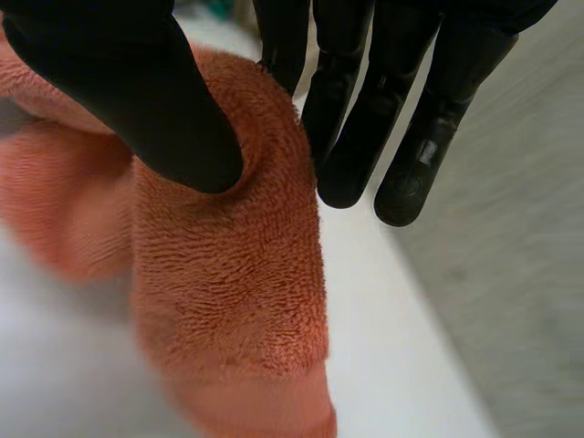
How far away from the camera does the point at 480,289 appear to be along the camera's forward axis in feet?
1.936

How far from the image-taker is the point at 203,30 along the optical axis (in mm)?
599

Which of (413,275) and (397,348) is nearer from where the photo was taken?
(397,348)

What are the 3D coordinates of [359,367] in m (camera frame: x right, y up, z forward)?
(0.081, -0.172, 0.407)

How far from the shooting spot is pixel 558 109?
1.749ft

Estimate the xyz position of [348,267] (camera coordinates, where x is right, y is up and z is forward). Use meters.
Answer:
(0.083, -0.073, 0.506)

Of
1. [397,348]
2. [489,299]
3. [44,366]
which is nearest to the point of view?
[44,366]

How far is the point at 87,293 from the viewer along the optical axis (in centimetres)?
25.1

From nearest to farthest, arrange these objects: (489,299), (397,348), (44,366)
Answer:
1. (44,366)
2. (397,348)
3. (489,299)

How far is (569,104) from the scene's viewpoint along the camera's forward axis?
1.720 feet

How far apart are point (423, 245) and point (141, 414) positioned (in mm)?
551

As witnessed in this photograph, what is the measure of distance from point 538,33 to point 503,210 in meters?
0.281

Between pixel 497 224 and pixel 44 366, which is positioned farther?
pixel 497 224

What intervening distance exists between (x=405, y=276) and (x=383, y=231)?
0.093 m

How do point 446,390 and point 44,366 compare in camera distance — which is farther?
point 446,390

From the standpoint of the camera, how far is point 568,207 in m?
0.518

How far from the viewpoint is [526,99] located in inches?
22.12

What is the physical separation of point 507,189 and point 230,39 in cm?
54.2

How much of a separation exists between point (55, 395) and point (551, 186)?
25.22 inches

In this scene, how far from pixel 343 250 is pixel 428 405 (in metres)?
0.229

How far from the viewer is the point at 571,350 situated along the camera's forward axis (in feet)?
1.665

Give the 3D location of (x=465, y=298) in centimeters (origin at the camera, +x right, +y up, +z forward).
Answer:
(29.9, -14.0, 60.4)

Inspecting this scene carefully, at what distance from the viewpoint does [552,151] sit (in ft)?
1.757
